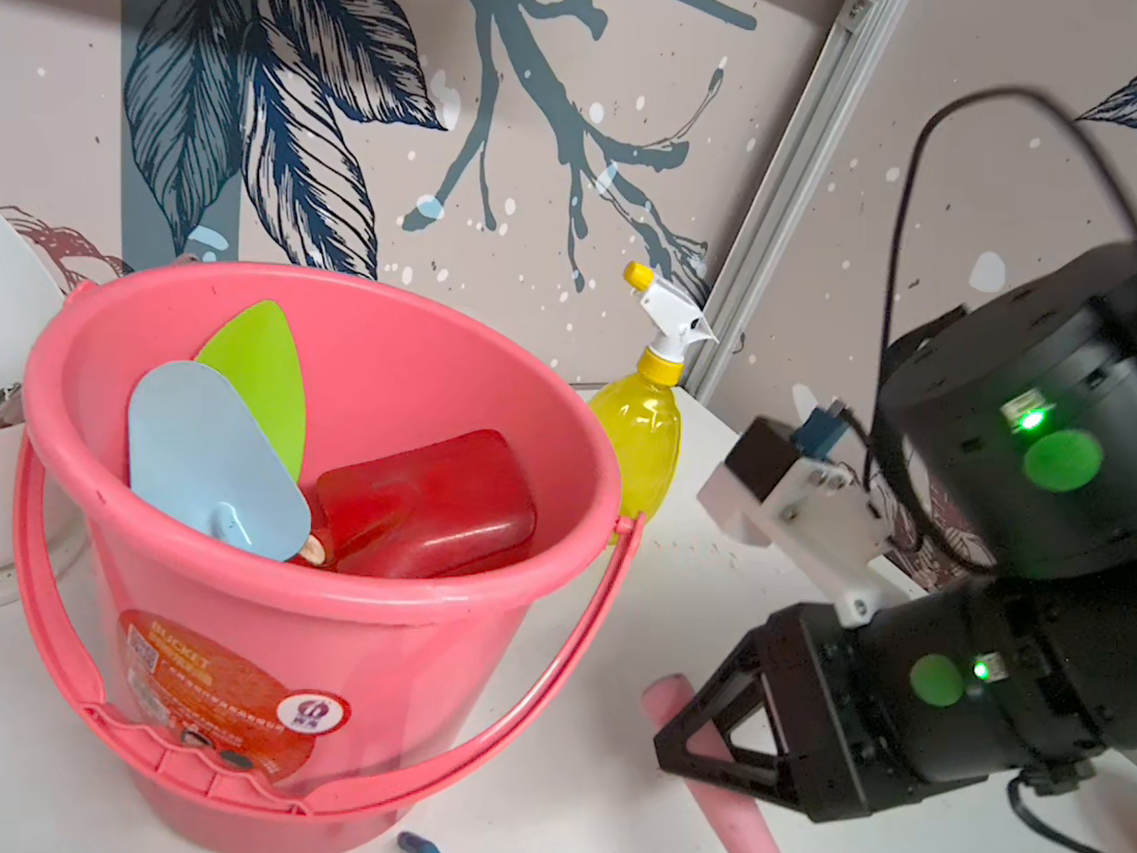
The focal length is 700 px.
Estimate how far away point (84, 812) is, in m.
0.294
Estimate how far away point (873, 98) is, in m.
0.712
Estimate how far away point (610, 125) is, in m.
0.678
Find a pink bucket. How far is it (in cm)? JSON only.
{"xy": [287, 714], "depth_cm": 22.2}
